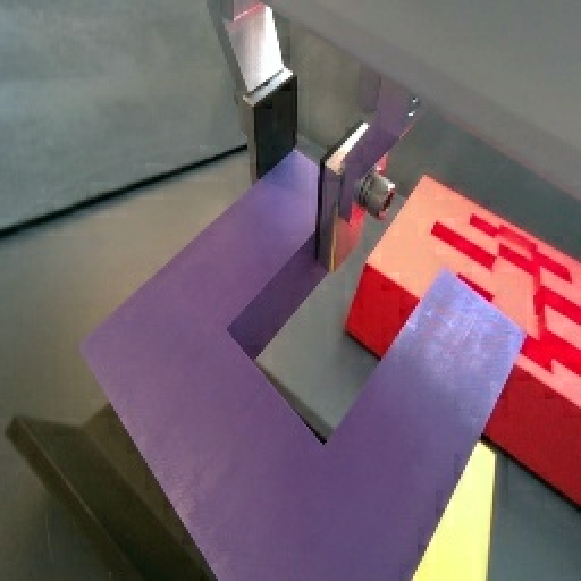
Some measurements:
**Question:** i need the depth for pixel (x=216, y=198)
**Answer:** About 376 mm.

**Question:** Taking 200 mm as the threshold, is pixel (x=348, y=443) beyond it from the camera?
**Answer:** Nope.

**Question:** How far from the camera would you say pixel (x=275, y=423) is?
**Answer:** About 141 mm.

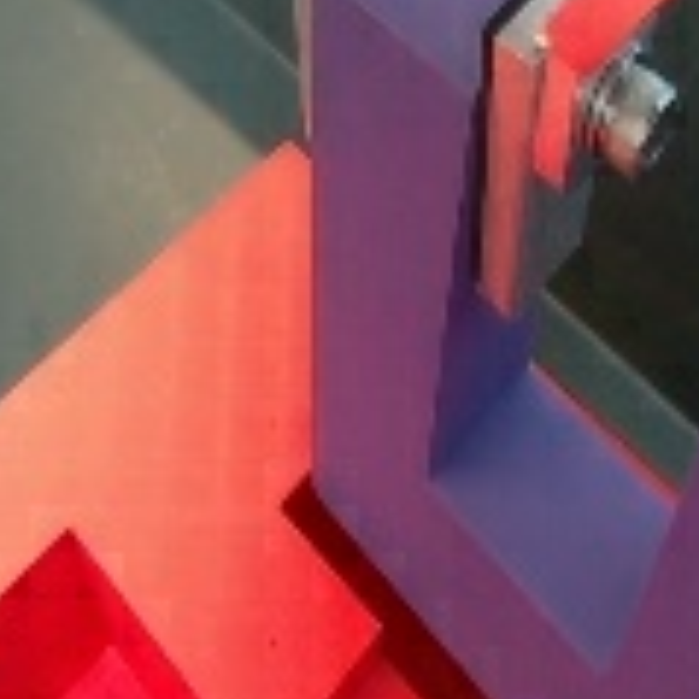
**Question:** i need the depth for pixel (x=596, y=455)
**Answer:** About 179 mm.

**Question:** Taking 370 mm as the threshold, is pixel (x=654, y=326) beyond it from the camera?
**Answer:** Nope.

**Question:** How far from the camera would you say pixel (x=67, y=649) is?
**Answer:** About 221 mm.

